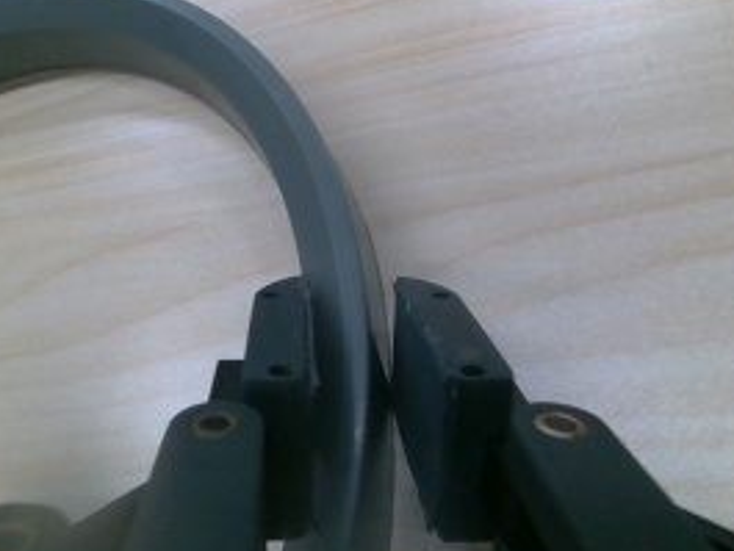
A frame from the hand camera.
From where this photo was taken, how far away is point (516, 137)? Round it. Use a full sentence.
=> Point (516, 137) appears at a camera distance of 13 cm.
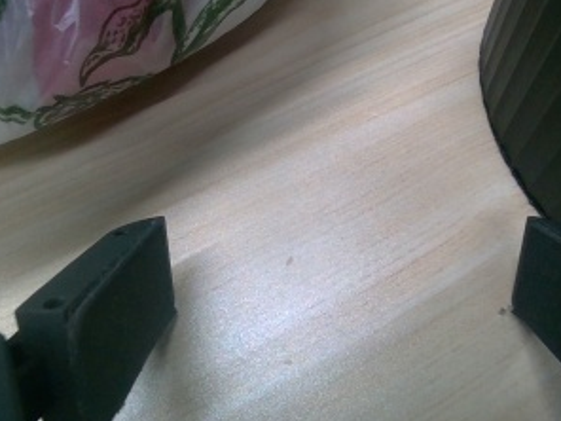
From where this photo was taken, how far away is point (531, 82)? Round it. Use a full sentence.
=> Point (531, 82) appears at a camera distance of 10 cm.
